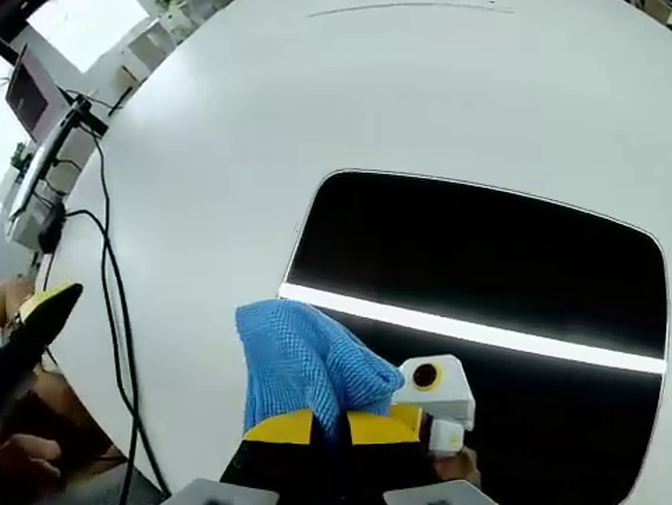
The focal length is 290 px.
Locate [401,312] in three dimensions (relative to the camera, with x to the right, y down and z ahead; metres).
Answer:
(0.031, 0.028, 0.136)

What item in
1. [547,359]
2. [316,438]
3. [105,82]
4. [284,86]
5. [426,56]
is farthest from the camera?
[105,82]

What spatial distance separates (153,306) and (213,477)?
13.5cm

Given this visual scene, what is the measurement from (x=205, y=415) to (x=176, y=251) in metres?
0.13

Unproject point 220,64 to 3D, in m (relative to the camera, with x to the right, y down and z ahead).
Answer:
(-0.165, -0.291, 0.353)

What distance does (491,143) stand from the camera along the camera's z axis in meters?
0.16

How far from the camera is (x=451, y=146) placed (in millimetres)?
171

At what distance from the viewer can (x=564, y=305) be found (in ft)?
0.36

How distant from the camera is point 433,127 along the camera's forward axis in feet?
0.60

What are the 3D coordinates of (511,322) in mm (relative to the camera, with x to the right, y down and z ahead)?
(83, 30, 117)

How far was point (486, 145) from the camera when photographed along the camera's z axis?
16.4 centimetres

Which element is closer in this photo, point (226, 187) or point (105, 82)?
point (226, 187)

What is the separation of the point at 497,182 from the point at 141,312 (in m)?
0.27

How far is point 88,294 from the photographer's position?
0.777 ft

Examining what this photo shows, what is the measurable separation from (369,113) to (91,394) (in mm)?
353

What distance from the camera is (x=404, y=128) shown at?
18.8cm

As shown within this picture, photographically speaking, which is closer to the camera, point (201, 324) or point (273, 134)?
point (201, 324)

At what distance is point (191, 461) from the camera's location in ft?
0.45

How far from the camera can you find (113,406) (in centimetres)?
16.9

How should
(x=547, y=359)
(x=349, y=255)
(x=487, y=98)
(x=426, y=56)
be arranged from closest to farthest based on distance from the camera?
(x=547, y=359)
(x=349, y=255)
(x=487, y=98)
(x=426, y=56)

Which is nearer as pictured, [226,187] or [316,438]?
[316,438]

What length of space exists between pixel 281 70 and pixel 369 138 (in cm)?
17.0

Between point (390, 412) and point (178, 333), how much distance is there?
0.15 metres
